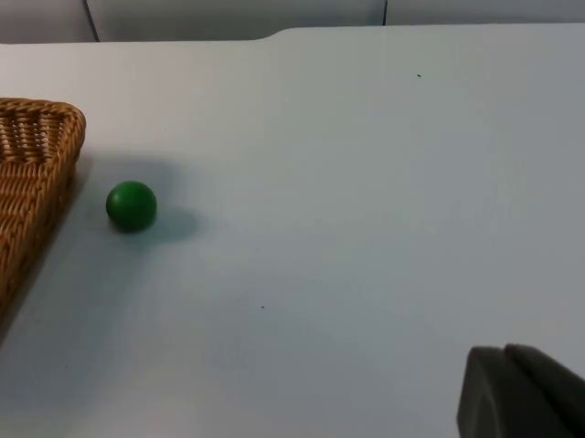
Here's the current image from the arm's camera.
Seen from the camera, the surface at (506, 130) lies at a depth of 58.7 cm.
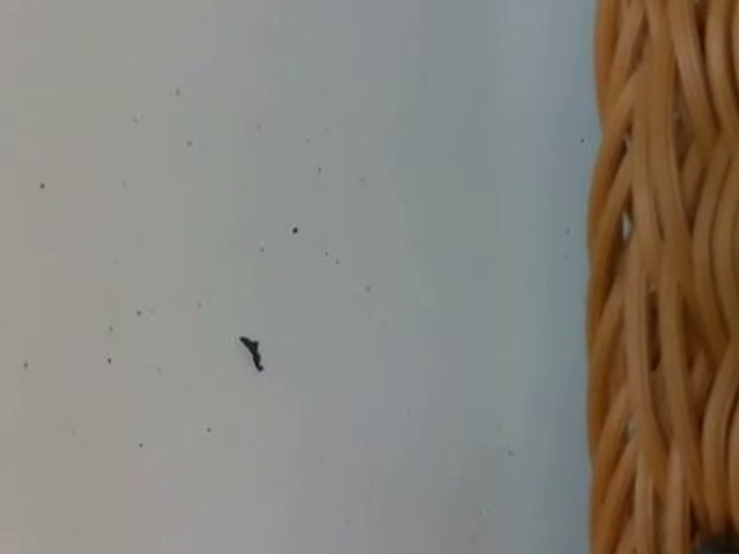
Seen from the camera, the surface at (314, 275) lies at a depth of 26.9 cm.
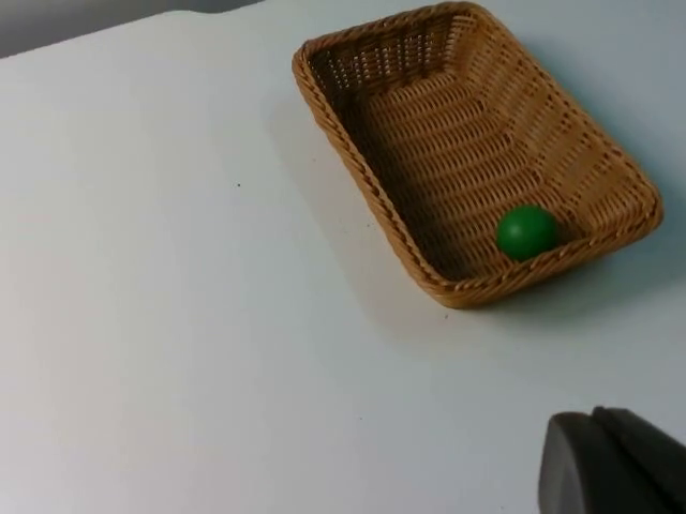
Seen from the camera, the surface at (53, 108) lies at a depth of 63.0 cm.
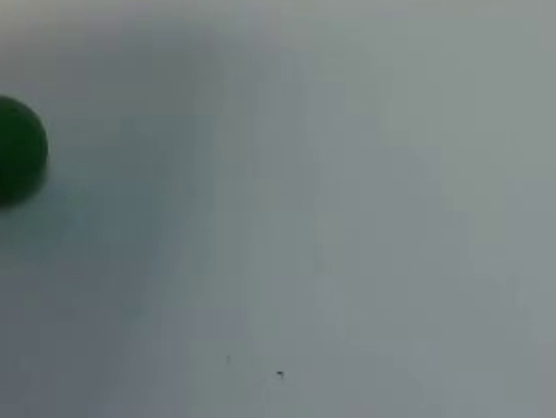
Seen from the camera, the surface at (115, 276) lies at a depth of 48.4 cm.
